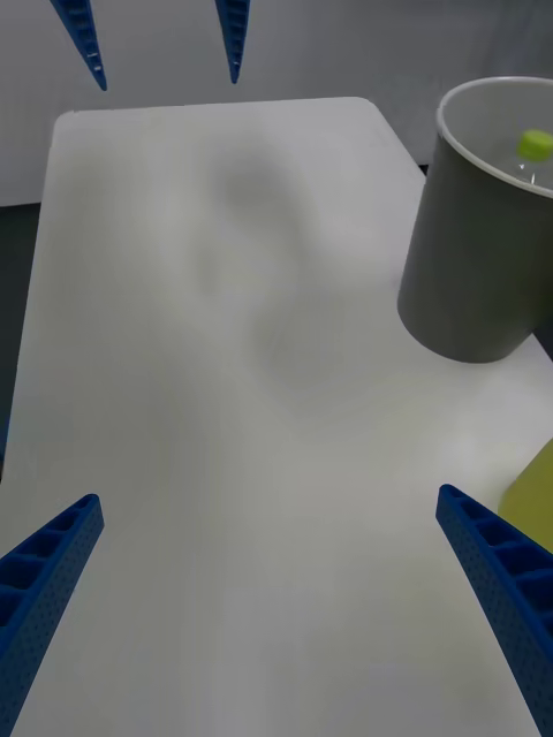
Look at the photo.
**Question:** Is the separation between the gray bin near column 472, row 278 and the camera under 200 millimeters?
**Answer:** no

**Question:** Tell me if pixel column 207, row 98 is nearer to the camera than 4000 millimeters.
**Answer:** yes

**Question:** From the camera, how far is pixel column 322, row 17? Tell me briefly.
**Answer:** Seen from the camera, pixel column 322, row 17 lies at a depth of 1516 millimeters.

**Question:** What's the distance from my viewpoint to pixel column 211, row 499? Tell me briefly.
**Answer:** The depth of pixel column 211, row 499 is 417 millimeters.

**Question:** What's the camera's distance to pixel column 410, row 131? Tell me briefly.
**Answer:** The z-distance from the camera to pixel column 410, row 131 is 1968 millimeters.

